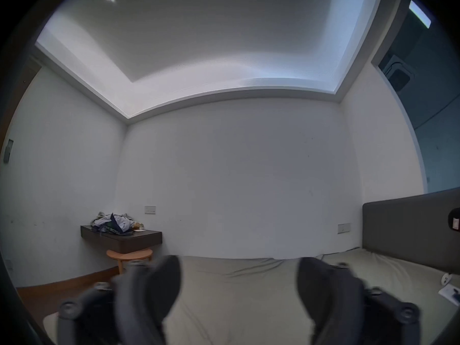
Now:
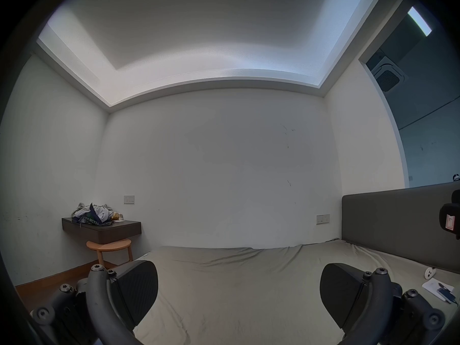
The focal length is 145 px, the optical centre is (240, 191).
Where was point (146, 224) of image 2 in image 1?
[167, 234]
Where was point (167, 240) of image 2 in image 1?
[189, 250]
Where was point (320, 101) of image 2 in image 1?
[336, 107]
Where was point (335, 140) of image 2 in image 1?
[353, 146]
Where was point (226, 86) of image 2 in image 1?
[243, 97]
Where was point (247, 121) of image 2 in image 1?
[267, 132]
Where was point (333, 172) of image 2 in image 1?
[353, 180]
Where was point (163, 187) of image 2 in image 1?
[185, 198]
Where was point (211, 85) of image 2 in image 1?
[229, 96]
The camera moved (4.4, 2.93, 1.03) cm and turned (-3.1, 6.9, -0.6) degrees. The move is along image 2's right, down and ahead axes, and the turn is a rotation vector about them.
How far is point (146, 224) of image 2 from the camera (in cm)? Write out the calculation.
Same point in image 1: (167, 234)
Lens distortion: too large to triangulate
Depth by eye ≈ 136.4 cm
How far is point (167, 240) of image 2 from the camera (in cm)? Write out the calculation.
Same point in image 1: (189, 250)
Lens distortion: too large to triangulate
Depth by eye ≈ 135.6 cm
